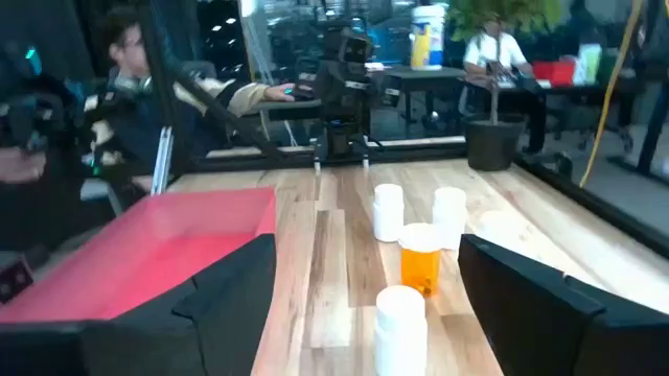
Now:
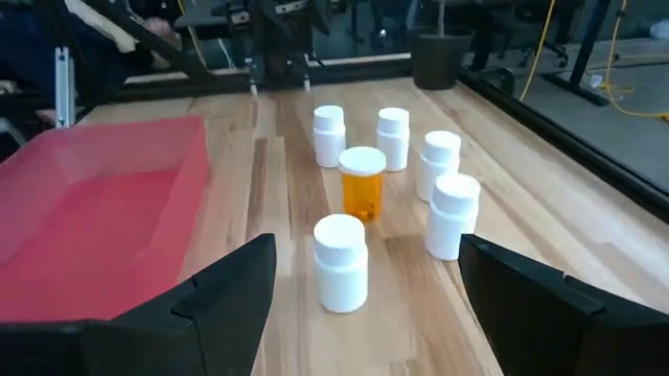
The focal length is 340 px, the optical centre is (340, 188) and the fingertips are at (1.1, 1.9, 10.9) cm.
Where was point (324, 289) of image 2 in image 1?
[383, 360]
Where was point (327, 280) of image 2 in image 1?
[387, 350]
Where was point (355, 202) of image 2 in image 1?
[412, 276]
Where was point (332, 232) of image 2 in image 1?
[394, 302]
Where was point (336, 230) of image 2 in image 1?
[397, 300]
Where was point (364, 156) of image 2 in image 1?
[421, 232]
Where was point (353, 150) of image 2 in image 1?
[411, 227]
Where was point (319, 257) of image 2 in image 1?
[380, 325]
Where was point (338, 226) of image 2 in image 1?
[398, 295]
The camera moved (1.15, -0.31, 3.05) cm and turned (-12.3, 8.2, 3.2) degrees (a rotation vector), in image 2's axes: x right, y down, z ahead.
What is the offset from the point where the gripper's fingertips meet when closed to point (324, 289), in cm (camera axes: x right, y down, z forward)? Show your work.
Same point in image 1: (383, 360)
Lens distortion: small, but the shift is too small to rely on once the turn is undone
Depth ≈ 25.0 cm
Right of the camera = (x - centre x) * depth / focal length = (324 - 340) * 25.0 / 340 = -1.2 cm
Down from the camera = (y - centre y) * depth / focal length = (289 - 188) * 25.0 / 340 = 7.4 cm
From the fingertips = (right, down, depth) - fingertips = (-1.2, 7.4, 25.0) - (1.1, 1.9, 10.9) = (-2.3, 5.5, 14.1) cm
Between the fingers? no
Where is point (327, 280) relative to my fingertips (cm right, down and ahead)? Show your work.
Same point in image 1: (387, 350)
Lens distortion: small
Corrected for the turn = (387, 350) rotated by (12.3, -8.2, -3.2) degrees = (343, 265)
Shift in x = 343 - 327 = 16 px
Pixels from centre = 343 - 340 = 3 px
Depth = (focal length * move right - pixels from centre * move ahead) / shift = (340 * 1.15 - 3 * 3.05) / 16 = (391 - 9.15) / 16 = 381.85 / 16 = 23.9 cm
Right of the camera = (x - centre x) * depth / focal length = (327 - 340) * 23.9 / 340 = -0.9 cm
Down from the camera = (y - centre y) * depth / focal length = (280 - 188) * 23.9 / 340 = 6.5 cm
From the fingertips = (right, down, depth) - fingertips = (-0.9, 6.5, 23.9) - (1.1, 1.9, 10.9) = (-2.0, 4.6, 13.0) cm
Between the fingers? no
